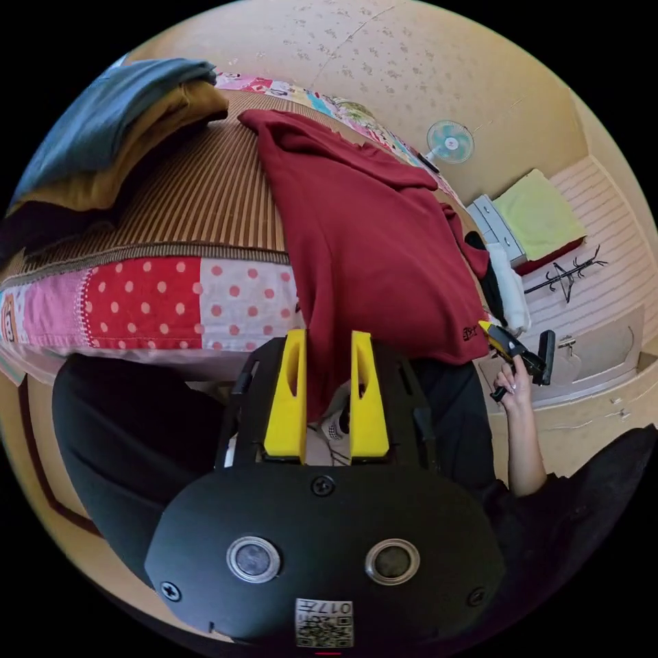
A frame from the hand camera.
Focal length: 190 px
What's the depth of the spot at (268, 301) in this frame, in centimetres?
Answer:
approximately 16 centimetres
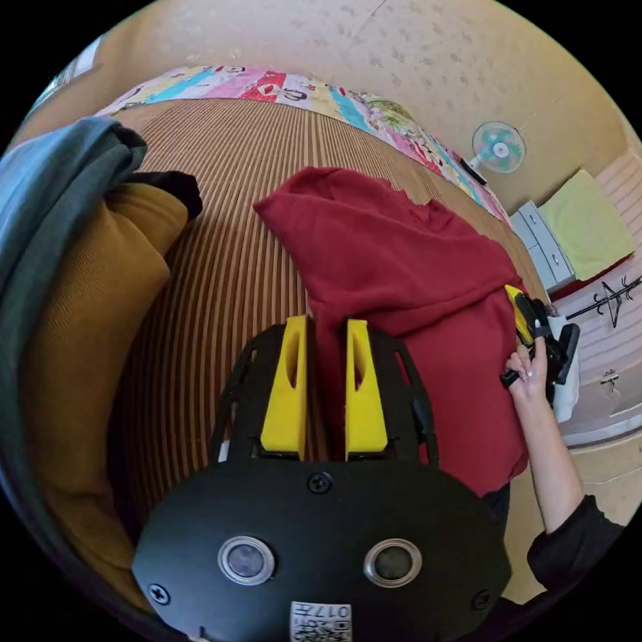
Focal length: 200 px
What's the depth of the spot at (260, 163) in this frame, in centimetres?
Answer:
approximately 24 centimetres
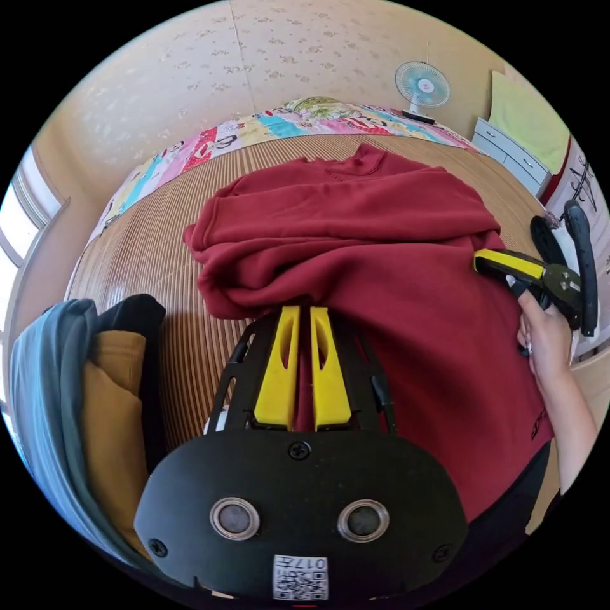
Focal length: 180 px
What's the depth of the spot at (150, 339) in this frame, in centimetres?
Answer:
approximately 14 centimetres
